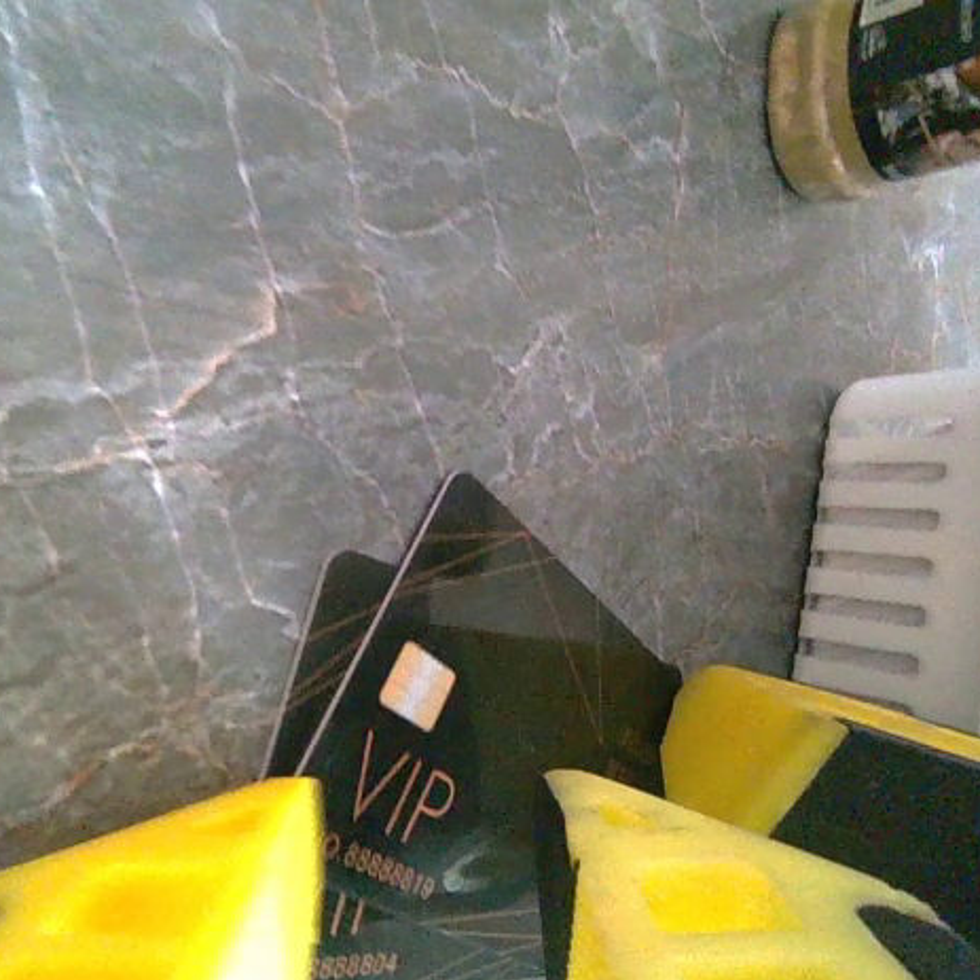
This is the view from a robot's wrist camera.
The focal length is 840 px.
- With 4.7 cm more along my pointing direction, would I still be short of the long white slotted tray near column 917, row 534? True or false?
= true
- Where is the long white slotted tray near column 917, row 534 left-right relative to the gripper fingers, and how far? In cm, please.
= right 9.7
